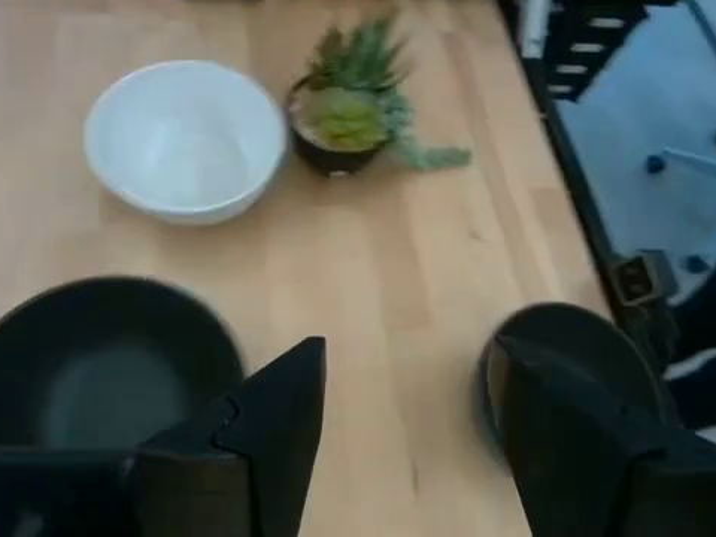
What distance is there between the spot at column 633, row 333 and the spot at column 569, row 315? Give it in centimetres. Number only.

12.9

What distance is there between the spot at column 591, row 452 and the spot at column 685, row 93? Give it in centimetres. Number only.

221.9

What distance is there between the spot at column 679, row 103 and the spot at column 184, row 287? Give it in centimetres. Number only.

200.5

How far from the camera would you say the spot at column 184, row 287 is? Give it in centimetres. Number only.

41.8

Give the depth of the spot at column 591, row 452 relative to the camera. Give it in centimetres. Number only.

6.5

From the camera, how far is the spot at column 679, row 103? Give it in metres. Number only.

1.766

